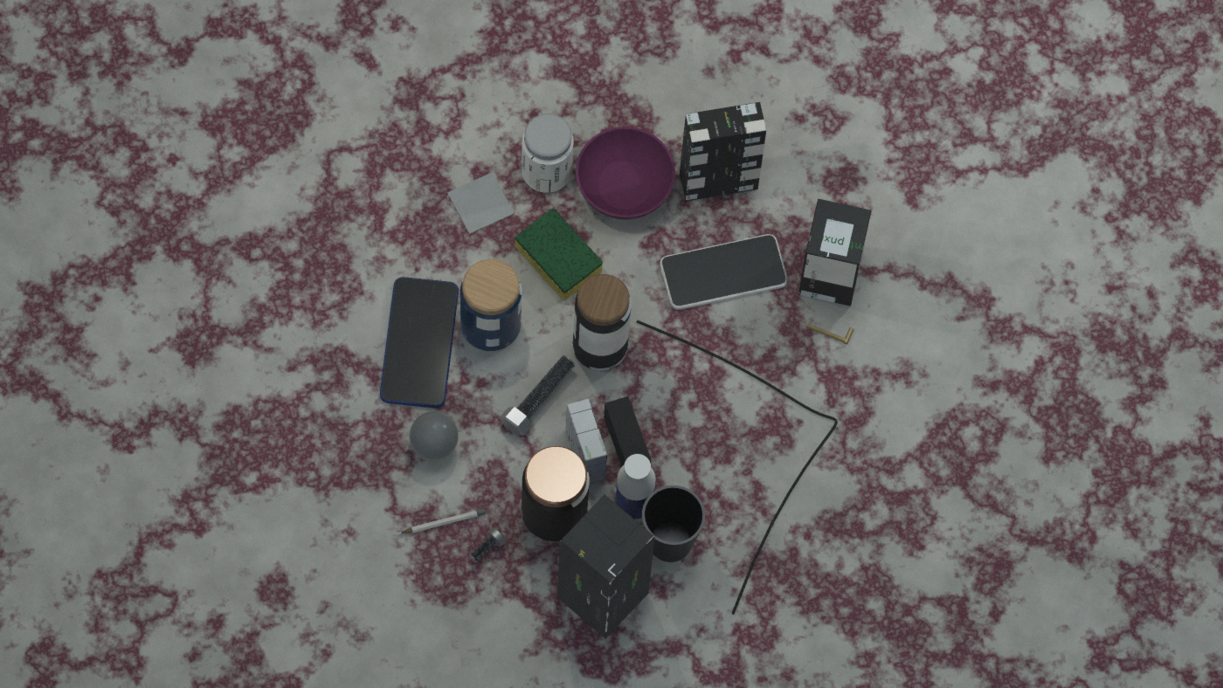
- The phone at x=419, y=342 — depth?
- 5.22 m
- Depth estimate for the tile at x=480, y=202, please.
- 5.29 m
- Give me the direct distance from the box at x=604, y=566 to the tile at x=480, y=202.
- 0.57 m
